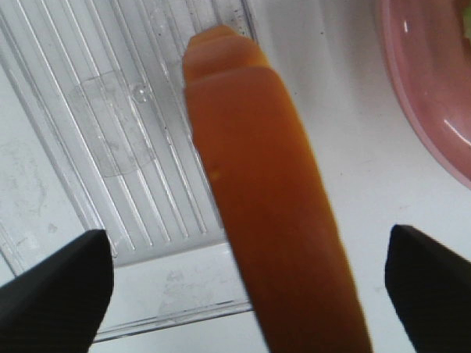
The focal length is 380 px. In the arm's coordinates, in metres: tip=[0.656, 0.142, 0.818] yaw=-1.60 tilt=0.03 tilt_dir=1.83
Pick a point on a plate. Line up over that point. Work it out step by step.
Plate: pixel (431, 62)
Spot straight below the gripper: (251, 152)
Error right in the picture ≈ 0.080 m
Error up in the picture ≈ 0.049 m
Picture right, in the arm's axes = (cos(yaw), sin(yaw)) = (cos(-1.60), sin(-1.60)) = (-0.029, -1.000)
Picture up, in the arm's axes = (-sin(yaw), cos(yaw)) = (1.000, -0.029)
Move = error right × picture right + error up × picture up = 0.080 × (-0.029, -1.000) + 0.049 × (1.000, -0.029) = (0.047, -0.081) m
Target = tip + move = (0.656, 0.142) + (0.047, -0.081) = (0.703, 0.061) m
Distance to move = √(0.047² + (-0.081)²) = 0.094 m
Lined up to begin with (within 0.02 m)? 0.094 ≥ 0.02, so no
